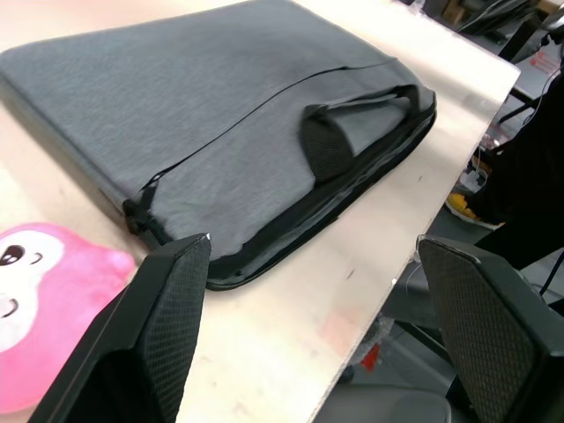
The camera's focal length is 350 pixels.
Comparing the surface at (260, 409) with the surface at (301, 191), the object at greater depth is the surface at (301, 191).
Looking at the surface at (16, 319) and the surface at (452, 249), the one further back is the surface at (16, 319).
Of the surface at (503, 342) and the surface at (268, 114), nearest the camera position is the surface at (503, 342).
